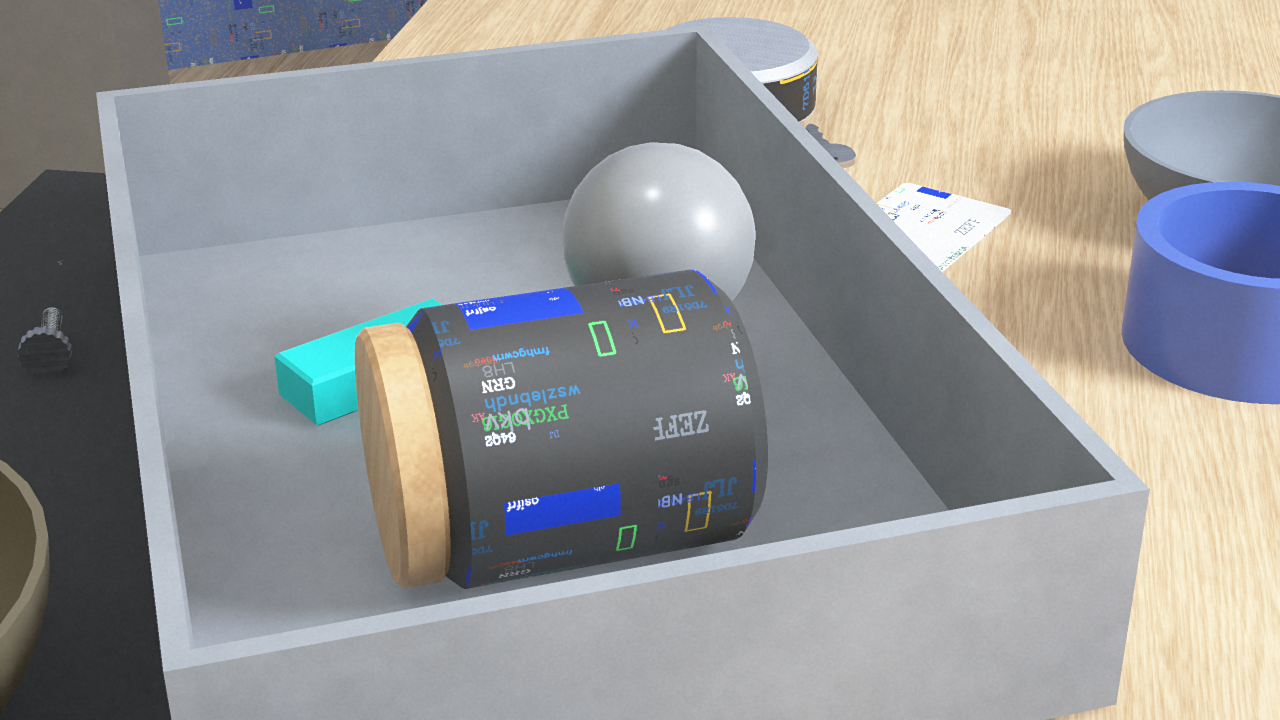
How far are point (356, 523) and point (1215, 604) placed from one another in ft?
0.907

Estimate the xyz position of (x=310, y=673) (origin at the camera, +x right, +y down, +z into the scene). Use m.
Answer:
(-0.080, 0.076, 0.450)

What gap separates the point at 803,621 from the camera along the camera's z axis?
488mm

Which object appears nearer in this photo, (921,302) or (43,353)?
(921,302)

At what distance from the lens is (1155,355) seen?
0.701m

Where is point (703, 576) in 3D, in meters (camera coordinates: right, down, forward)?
(0.016, 0.055, 0.470)

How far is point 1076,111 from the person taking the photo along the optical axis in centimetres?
92.8

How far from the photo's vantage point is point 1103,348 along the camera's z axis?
722 millimetres

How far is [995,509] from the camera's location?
493 millimetres

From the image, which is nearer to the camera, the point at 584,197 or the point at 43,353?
the point at 584,197

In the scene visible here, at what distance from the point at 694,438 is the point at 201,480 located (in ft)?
0.622

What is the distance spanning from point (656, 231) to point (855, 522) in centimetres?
11.6

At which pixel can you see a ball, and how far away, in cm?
(659, 219), 61.0 cm

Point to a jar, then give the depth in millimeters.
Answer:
[561, 429], 538 millimeters

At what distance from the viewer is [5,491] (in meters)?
0.538

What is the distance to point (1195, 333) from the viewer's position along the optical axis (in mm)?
683

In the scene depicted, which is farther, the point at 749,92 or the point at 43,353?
the point at 749,92

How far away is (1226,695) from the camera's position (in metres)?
0.544

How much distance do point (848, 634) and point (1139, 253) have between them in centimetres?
27.1
